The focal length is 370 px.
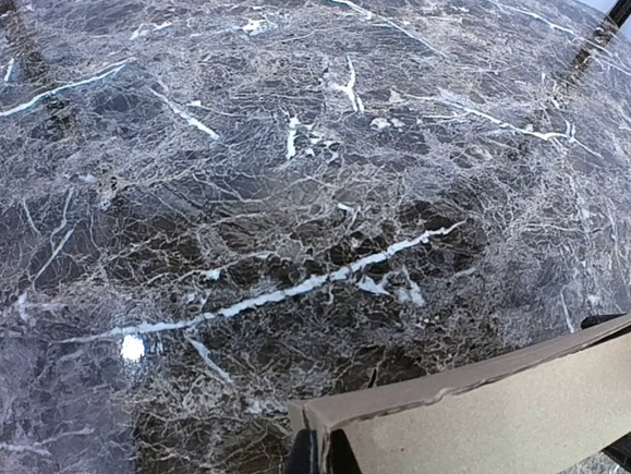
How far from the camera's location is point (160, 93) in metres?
0.271

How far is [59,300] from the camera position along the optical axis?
0.649 ft

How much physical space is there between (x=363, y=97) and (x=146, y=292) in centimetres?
21.9

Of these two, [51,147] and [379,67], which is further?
[379,67]

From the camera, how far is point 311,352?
0.206m

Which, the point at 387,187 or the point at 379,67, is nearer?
the point at 387,187

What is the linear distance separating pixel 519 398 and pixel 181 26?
1.262 ft

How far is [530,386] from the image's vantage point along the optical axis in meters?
0.116

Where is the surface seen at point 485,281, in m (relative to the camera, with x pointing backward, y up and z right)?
(-0.237, -0.030, 0.116)

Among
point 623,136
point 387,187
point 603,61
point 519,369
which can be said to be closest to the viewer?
point 519,369

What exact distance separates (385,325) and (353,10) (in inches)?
12.50

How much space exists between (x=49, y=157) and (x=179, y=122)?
4.33 inches

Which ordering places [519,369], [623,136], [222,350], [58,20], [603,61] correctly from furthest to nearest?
[603,61] → [623,136] → [58,20] → [222,350] → [519,369]

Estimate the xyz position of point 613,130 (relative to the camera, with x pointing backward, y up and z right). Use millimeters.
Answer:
(-336, 130, 354)

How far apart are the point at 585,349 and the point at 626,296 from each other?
202 mm

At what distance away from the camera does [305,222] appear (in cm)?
23.9

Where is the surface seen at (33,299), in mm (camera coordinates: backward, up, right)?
(-195, -39, -186)

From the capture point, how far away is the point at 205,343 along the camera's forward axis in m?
0.201

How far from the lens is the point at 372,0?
1.170 ft

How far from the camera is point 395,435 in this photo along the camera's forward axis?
0.104 metres

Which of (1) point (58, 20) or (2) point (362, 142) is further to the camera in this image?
(1) point (58, 20)

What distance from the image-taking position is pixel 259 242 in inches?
9.03

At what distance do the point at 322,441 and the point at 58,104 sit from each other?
1.086 feet
